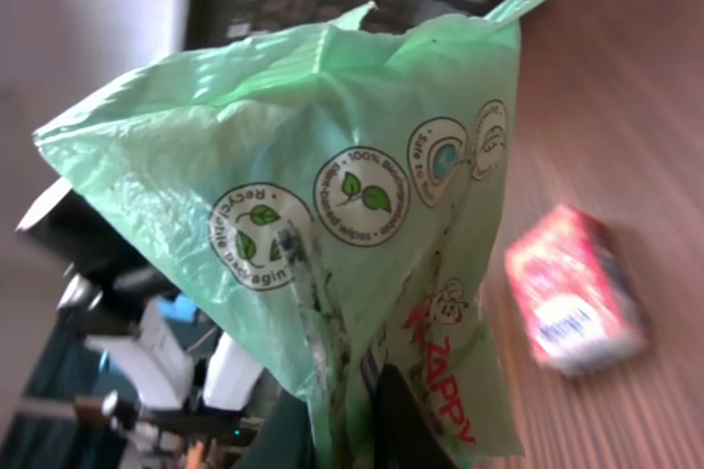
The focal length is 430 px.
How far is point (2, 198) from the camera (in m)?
2.745
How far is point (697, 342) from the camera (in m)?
0.184
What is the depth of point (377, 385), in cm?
8.3
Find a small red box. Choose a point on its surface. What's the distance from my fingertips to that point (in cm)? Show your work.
Where the fingertips would meet: at (349, 386), depth ~ 9.5 cm
Small red box: at (565, 275), depth ~ 22.2 cm
Forward = object depth - fingertip depth = 22.2 - 9.5 = 12.7 cm
Right of the fingertips ~ 11.1 cm
Down from the fingertips ~ -1.0 cm
Total distance = sqrt(forward**2 + right**2 + down**2) = sqrt(12.7**2 + 11.1**2 + (-1.0)**2) = 16.9 cm
